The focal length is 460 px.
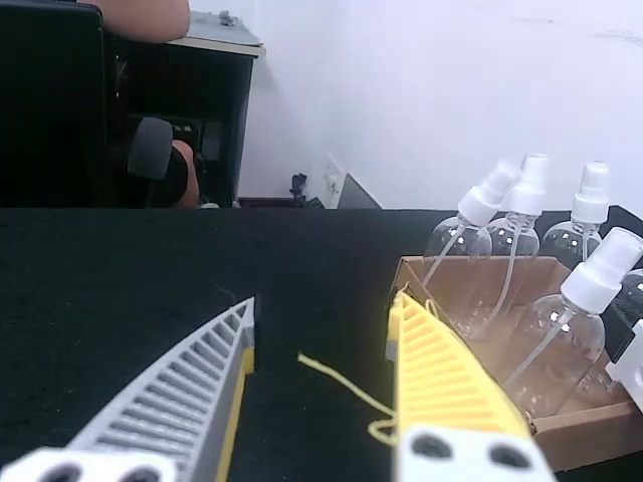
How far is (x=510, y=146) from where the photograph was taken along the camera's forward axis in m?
0.97

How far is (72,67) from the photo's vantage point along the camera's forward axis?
1.843 feet

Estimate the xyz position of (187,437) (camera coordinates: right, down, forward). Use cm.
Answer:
(-2.4, 3.9, 8.9)

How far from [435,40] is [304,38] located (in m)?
0.85

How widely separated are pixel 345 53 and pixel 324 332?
162.0 cm

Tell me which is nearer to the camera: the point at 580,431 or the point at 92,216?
the point at 580,431

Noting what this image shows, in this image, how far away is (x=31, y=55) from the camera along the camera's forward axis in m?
0.54

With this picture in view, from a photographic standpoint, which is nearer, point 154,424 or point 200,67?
point 154,424

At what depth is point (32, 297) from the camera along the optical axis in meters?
0.33

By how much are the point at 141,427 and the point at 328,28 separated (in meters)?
2.04

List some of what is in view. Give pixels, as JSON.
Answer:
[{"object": "thin yellow thread", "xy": [349, 384]}]

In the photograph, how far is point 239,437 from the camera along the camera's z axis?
26.5cm

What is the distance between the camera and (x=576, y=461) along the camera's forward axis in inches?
10.95

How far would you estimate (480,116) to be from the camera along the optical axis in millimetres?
1056

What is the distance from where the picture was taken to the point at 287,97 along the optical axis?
6.708 ft

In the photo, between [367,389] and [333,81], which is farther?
[333,81]

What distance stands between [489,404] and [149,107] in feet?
7.19

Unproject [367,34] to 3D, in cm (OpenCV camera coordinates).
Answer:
(19.8, -69.9, 158.8)
